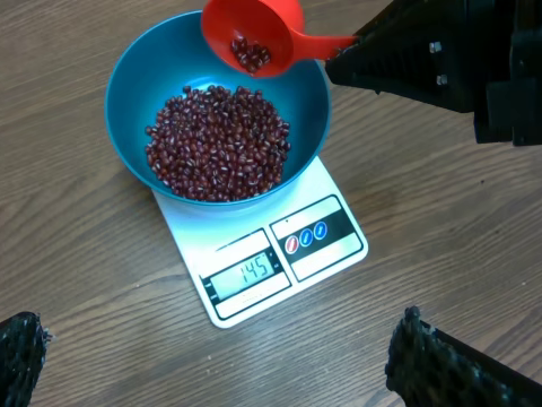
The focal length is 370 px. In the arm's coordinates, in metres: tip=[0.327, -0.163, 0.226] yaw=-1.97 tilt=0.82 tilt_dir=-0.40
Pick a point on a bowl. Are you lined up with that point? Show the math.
Bowl: pixel (167, 61)
Going straight down, the gripper lands at: (220, 340)
Gap right in the image: about -0.048 m
Gap up in the image: about 0.227 m
Image right, in the arm's axes = (cos(yaw), sin(yaw)) = (cos(-1.97), sin(-1.97)) = (-0.389, -0.921)
Image up, in the arm's axes = (-sin(yaw), cos(yaw)) = (0.921, -0.389)
Move = gap right * image right + gap up * image up = -0.048 * (-0.389, -0.921) + 0.227 * (0.921, -0.389) = (0.228, -0.044) m
Goal = tip + move = (0.327, -0.163) + (0.228, -0.044) = (0.555, -0.207) m
Distance to move = sqrt(0.228^2 + (-0.044)^2) = 0.232 m
Lined up (within 0.02 m)? 0.232 >= 0.02, so no
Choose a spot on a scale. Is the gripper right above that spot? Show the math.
Scale: pixel (262, 248)
Going straight down, the gripper lands at: (220, 340)
Gap right in the image: about 0.035 m
Gap up in the image: about 0.076 m
Image right, in the arm's axes = (cos(yaw), sin(yaw)) = (cos(-1.97), sin(-1.97)) = (-0.389, -0.921)
Image up, in the arm's axes = (-sin(yaw), cos(yaw)) = (0.921, -0.389)
Move = gap right * image right + gap up * image up = 0.035 * (-0.389, -0.921) + 0.076 * (0.921, -0.389) = (0.056, -0.062) m
Goal = tip + move = (0.327, -0.163) + (0.056, -0.062) = (0.383, -0.225) m
Distance to move = sqrt(0.056^2 + (-0.062)^2) = 0.084 m
Lined up (within 0.02 m)? 0.084 >= 0.02, so no
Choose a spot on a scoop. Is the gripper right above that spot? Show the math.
Scoop: pixel (260, 20)
Going straight down, the gripper lands at: (220, 340)
Gap right in the image: about 0.023 m
Gap up in the image: about 0.178 m
Image right, in the arm's axes = (cos(yaw), sin(yaw)) = (cos(-1.97), sin(-1.97)) = (-0.389, -0.921)
Image up, in the arm's axes = (-sin(yaw), cos(yaw)) = (0.921, -0.389)
Move = gap right * image right + gap up * image up = 0.023 * (-0.389, -0.921) + 0.178 * (0.921, -0.389) = (0.155, -0.090) m
Goal = tip + move = (0.327, -0.163) + (0.155, -0.090) = (0.482, -0.253) m
Distance to move = sqrt(0.155^2 + (-0.090)^2) = 0.179 m
Lined up (within 0.02 m)? 0.179 >= 0.02, so no
